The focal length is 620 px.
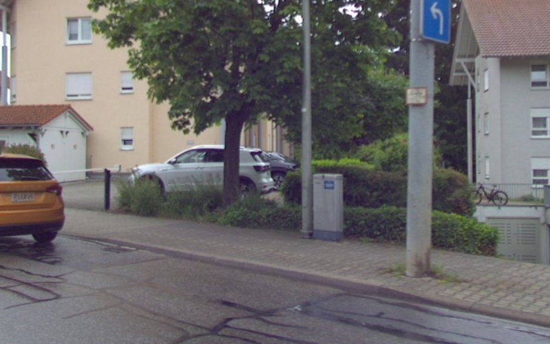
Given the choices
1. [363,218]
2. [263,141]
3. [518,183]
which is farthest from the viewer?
[263,141]

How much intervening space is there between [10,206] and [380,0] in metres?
6.59

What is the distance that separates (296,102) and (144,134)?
808 inches

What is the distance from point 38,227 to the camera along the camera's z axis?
8.34 metres

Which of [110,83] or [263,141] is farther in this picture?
[263,141]

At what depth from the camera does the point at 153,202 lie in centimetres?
1313

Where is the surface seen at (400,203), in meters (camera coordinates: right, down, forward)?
(2.32, 0.57, 11.73)

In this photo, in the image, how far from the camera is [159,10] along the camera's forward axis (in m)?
11.1

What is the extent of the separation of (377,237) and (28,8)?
26.9 metres

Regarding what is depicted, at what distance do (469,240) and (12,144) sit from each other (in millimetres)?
21655

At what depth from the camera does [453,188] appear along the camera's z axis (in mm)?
11592

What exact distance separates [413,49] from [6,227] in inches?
221

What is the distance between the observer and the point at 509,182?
3629cm

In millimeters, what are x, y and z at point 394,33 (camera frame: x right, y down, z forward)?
(2214, -2514, 11489)

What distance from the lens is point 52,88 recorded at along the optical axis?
30768mm

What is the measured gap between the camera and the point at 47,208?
8525 millimetres

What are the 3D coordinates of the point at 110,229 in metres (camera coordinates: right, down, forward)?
(-3.13, 1.06, 11.65)

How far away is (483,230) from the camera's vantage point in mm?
9277

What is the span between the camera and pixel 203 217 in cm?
1300

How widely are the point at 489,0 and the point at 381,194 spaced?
3337cm

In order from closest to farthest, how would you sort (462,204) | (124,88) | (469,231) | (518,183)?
1. (469,231)
2. (462,204)
3. (124,88)
4. (518,183)

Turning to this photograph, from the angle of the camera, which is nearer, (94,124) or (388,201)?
(388,201)
